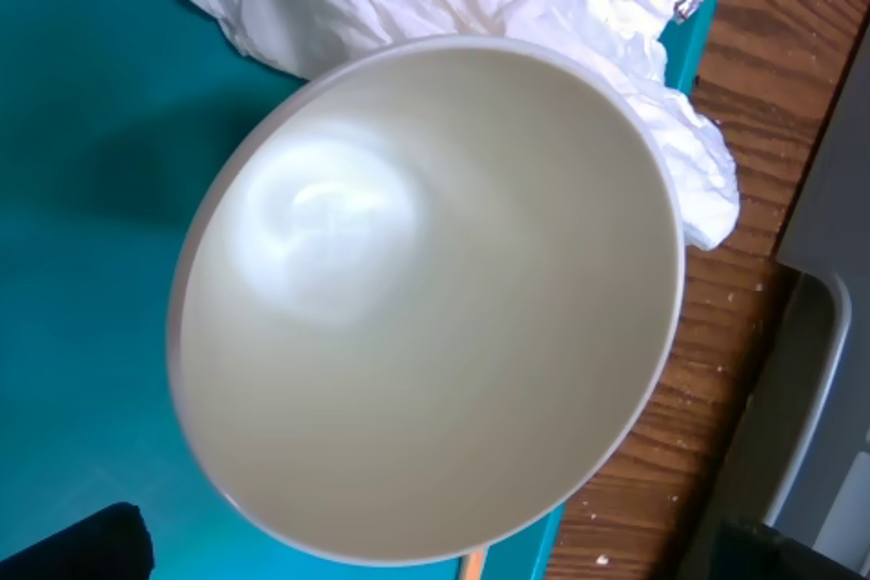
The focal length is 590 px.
The breadth of the white cup is about 73mm.
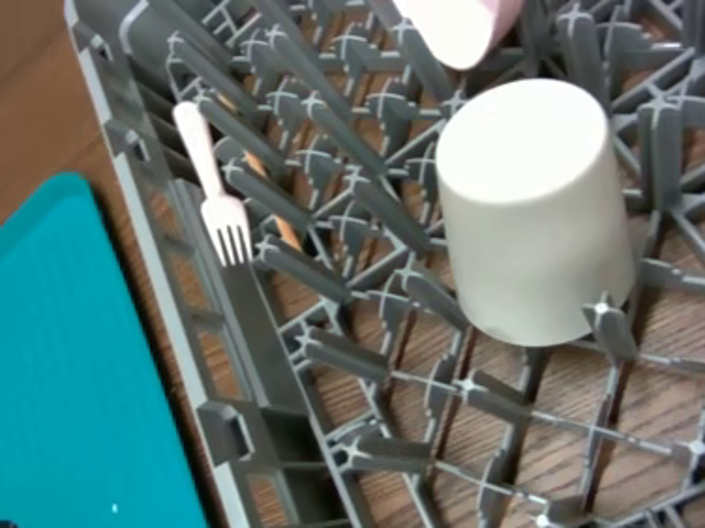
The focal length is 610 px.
The breadth of the upturned cup is about 61mm.
